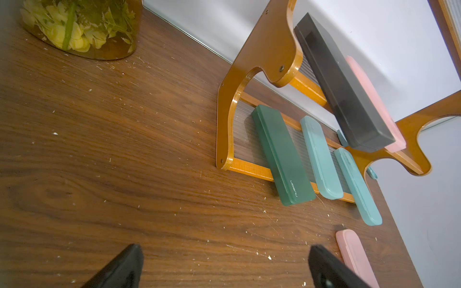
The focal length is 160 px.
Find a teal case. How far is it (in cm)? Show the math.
Position in the image: (292, 181)
Opposite edges: (263, 105), (300, 202)
Size in pixels = sqrt((300 - 263)**2 + (202 - 105)**2) = 104 px
Actual size ~ 19.2 cm
Distance = focal length * actual size / size in pixels = 160 * 19.2 / 104 = 29.5 cm
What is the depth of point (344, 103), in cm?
18.3
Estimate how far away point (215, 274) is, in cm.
20.3
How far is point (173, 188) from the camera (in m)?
0.22
